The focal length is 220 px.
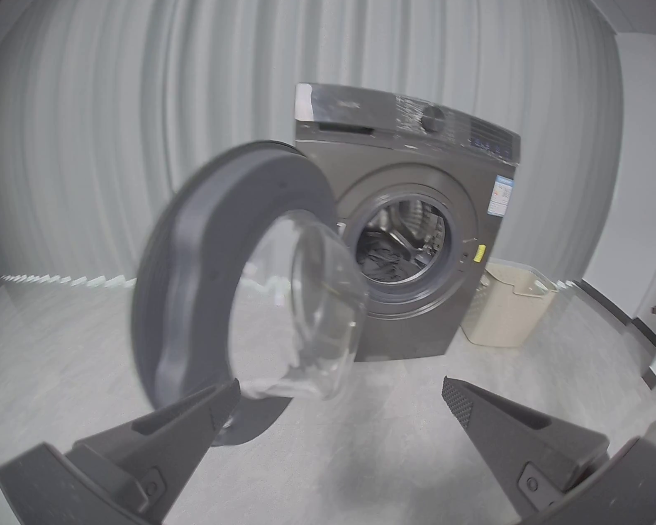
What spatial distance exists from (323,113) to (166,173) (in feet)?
2.85

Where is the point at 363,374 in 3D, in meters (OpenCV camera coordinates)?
(0.127, 0.408, 0.723)

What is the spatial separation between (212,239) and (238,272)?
0.04 m

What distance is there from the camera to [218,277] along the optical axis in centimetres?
16.9

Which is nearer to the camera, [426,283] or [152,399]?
[152,399]

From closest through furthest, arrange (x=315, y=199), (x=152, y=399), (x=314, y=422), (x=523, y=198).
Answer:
(x=152, y=399) → (x=315, y=199) → (x=314, y=422) → (x=523, y=198)

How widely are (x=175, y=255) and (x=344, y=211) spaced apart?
16.25 inches

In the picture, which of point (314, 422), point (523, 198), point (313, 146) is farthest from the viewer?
point (523, 198)

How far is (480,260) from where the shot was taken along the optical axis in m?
0.57

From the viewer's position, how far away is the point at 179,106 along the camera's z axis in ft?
2.36

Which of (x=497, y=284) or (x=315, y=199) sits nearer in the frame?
(x=315, y=199)

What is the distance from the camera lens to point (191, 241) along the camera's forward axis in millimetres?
147

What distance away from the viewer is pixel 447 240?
0.57 m

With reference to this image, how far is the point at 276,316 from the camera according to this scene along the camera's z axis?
8.48 inches

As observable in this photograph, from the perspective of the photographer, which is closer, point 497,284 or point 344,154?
point 344,154

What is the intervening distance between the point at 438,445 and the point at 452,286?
1.644 ft

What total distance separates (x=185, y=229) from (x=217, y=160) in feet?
0.24

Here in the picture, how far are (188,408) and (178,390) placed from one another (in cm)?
12.0

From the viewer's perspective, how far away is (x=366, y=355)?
2.423 feet

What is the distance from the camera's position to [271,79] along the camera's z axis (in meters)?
0.75

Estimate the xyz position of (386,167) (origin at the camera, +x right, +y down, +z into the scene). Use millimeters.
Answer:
(132, -217, 461)

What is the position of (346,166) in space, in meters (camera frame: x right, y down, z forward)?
(0.039, -0.213, 0.454)

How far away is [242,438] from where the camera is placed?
22.5 cm
